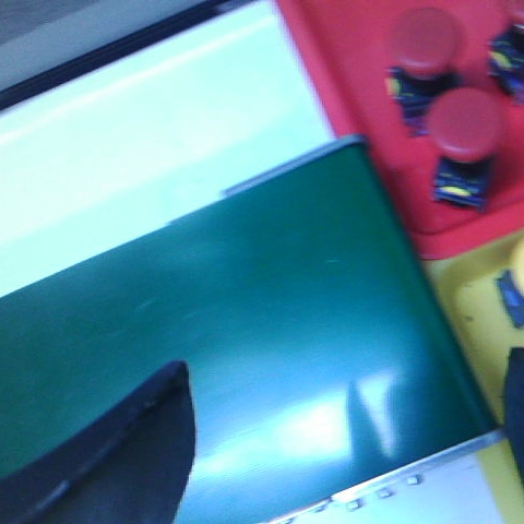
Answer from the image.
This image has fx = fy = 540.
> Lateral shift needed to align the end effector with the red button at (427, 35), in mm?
Just about 38 mm right.
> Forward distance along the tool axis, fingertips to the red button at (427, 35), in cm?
19.8 cm in the pointing direction.
